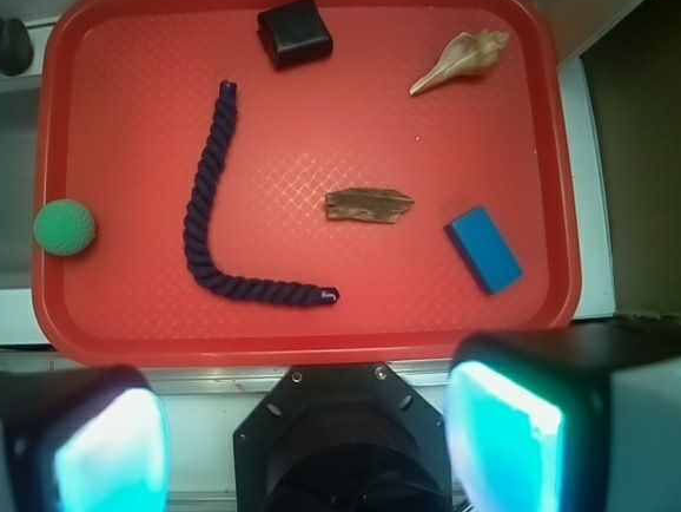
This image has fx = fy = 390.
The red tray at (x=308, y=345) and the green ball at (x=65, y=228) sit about 18.1 cm from each other.
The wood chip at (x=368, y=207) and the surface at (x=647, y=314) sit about 21.3 cm from each other.
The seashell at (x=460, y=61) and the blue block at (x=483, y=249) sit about 14.0 cm from each other.
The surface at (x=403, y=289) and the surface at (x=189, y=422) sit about 17.8 cm from each other.
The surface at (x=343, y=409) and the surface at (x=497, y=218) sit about 17.5 cm from each other.
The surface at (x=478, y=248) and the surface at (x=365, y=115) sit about 12.7 cm from each other.
